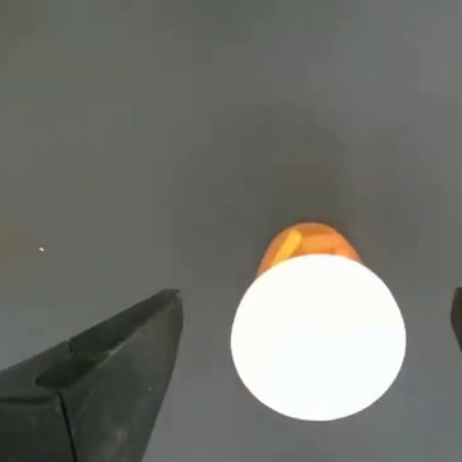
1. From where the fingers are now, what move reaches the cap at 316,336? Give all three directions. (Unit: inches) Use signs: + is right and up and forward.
[0.0, -0.3, -0.2]
